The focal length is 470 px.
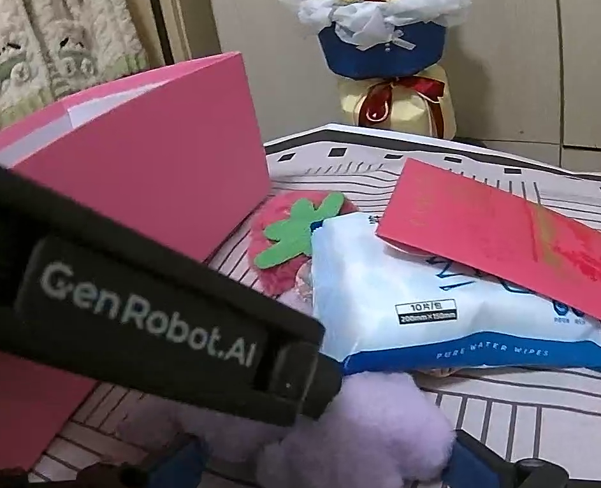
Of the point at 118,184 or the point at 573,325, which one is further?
the point at 118,184

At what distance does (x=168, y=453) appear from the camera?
0.109 metres

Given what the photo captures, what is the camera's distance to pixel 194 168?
274 mm

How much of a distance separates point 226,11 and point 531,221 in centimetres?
94.0

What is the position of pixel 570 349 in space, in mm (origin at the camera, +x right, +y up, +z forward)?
(105, -37, 161)

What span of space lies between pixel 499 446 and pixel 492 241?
81mm

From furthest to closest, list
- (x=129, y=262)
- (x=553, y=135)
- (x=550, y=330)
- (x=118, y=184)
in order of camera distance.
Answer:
(x=553, y=135), (x=118, y=184), (x=550, y=330), (x=129, y=262)

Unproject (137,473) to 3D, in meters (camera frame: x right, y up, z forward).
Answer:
(-0.037, -0.049, 0.092)

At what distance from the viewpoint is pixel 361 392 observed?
138 millimetres

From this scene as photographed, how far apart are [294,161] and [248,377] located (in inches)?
15.48

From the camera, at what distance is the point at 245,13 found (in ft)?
3.088

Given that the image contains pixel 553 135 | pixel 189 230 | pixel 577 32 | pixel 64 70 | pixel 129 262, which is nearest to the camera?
pixel 129 262

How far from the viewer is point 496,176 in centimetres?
36.7

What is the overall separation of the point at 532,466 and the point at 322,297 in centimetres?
10.0

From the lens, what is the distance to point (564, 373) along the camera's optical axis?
168mm

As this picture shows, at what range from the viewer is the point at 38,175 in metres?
0.176

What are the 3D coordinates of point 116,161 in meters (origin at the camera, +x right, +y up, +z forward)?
(-0.088, 0.042, 0.216)

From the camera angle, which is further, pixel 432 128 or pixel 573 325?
pixel 432 128

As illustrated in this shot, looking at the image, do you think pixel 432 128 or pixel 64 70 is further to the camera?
pixel 64 70

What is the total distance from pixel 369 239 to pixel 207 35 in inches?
46.71

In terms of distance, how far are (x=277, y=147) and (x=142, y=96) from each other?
27.6 centimetres

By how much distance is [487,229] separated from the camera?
0.619 feet

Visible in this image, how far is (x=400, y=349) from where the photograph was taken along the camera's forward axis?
150mm
